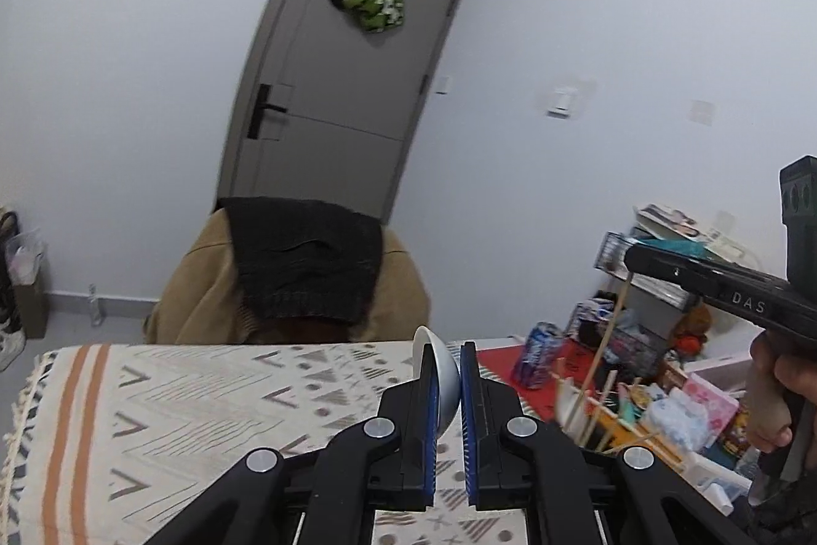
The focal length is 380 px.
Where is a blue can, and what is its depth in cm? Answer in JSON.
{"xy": [543, 343], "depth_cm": 61.4}
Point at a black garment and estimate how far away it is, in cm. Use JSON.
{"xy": [304, 257], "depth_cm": 60.5}
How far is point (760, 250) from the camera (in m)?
0.663
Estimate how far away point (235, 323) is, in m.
0.558
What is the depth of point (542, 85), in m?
1.218
